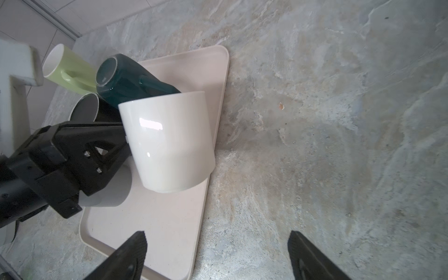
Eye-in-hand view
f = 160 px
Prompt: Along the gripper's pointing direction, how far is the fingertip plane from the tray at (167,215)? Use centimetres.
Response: 12.7 centimeters along the approach axis.

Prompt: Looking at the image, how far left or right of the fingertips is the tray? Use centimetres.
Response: 8.5 centimeters to the left or so.

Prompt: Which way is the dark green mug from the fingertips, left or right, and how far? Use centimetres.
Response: It's 13.4 centimeters to the left.

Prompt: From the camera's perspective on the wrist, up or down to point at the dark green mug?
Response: Direction: up.

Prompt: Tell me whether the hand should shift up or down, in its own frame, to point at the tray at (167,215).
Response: Go down.

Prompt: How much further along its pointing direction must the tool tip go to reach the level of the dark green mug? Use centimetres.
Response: 18.2 centimeters more.

